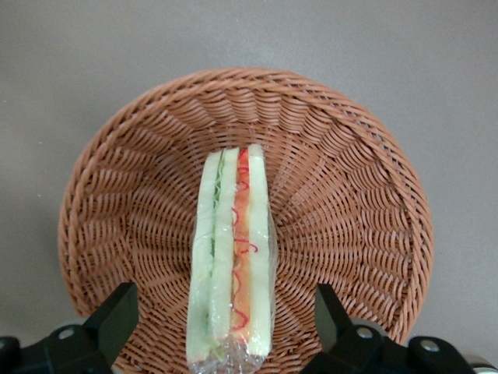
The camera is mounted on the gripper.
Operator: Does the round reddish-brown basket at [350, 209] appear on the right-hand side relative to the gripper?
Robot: Yes
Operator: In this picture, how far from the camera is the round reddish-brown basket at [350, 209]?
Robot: 0.267 m
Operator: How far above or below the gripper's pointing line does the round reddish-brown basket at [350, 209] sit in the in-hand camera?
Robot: 0.018 m up
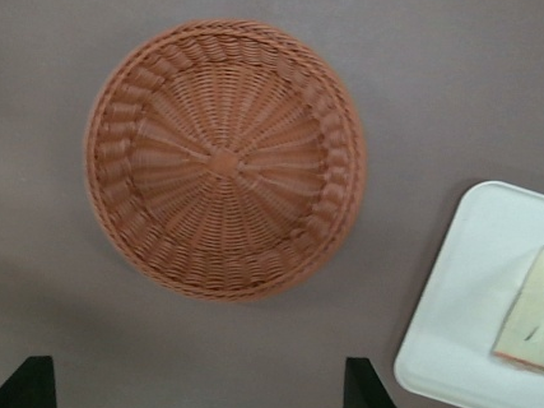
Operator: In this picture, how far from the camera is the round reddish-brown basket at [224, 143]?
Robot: 0.545 m
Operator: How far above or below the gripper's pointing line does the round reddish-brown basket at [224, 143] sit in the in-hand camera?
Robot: 0.057 m up
